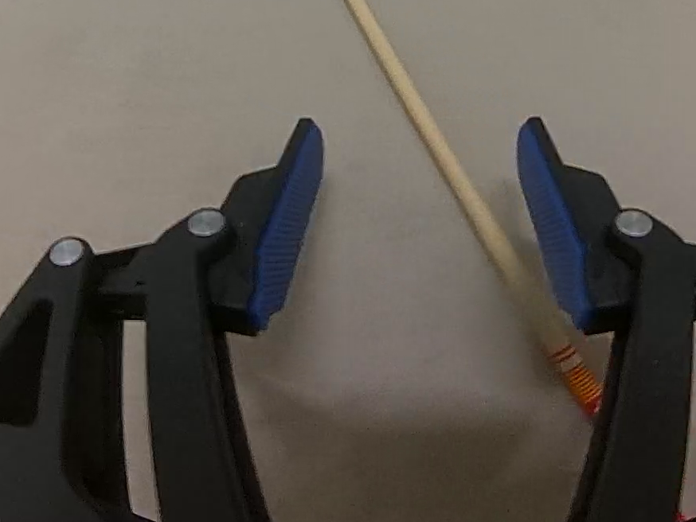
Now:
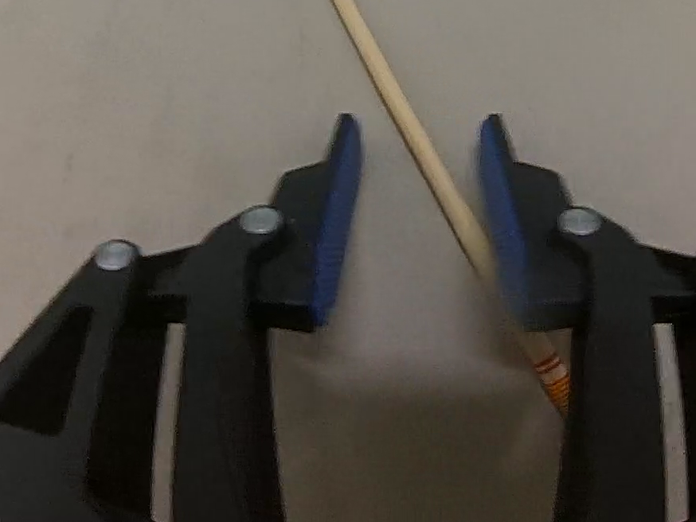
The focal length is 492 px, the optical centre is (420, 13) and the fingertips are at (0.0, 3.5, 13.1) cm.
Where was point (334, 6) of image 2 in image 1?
[365, 36]
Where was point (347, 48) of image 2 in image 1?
[377, 74]
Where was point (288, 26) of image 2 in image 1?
[322, 53]
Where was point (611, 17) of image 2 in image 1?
[619, 40]
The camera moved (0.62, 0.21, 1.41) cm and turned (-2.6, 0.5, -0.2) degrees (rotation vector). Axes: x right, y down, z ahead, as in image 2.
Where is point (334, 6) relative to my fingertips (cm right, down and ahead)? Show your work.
Same point in image 1: (365, 36)
Lens distortion: small
With the camera's turn undone = (365, 36) rotated by (2.6, -0.5, 0.2) degrees = (361, 13)
Disparity in x = 361 - 334 = 27 px
Pixels from centre = 361 - 420 = -59 px
Depth = (focal length * move right - pixels from centre * move ahead) / disparity = (492 * 0.62 - (-59) * 1.41) / 27 = (305.04 - (-83.19)) / 27 = 388.23 / 27 = 14.4 cm
Right of the camera = (x - centre x) * depth / focal length = (334 - 420) * 14.4 / 492 = -2.5 cm
Down from the camera = (y - centre y) * depth / focal length = (6 - 13) * 14.4 / 492 = -0.2 cm
From the fingertips = (right, down, depth) - fingertips = (-2.5, -0.2, 14.4) - (0.0, 3.5, 13.1) = (-2.5, -3.7, 1.3) cm
Would closing now pinch that exact spot? no
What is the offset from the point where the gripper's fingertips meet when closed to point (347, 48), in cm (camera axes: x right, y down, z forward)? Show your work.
Same point in image 1: (377, 74)
Lens distortion: small
With the camera's turn undone = (377, 74) rotated by (2.6, -0.5, 0.2) degrees = (373, 51)
Disparity in x = 373 - 347 = 26 px
Pixels from centre = 373 - 420 = -47 px
Depth = (focal length * move right - pixels from centre * move ahead) / disparity = (492 * 0.62 - (-47) * 1.41) / 26 = (305.04 - (-66.27)) / 26 = 371.31 / 26 = 14.3 cm
Right of the camera = (x - centre x) * depth / focal length = (347 - 420) * 14.3 / 492 = -2.1 cm
Down from the camera = (y - centre y) * depth / focal length = (48 - 13) * 14.3 / 492 = 1.0 cm
From the fingertips = (right, down, depth) - fingertips = (-2.1, 1.0, 14.3) - (0.0, 3.5, 13.1) = (-2.1, -2.5, 1.2) cm
Would closing now pinch that exact spot? no
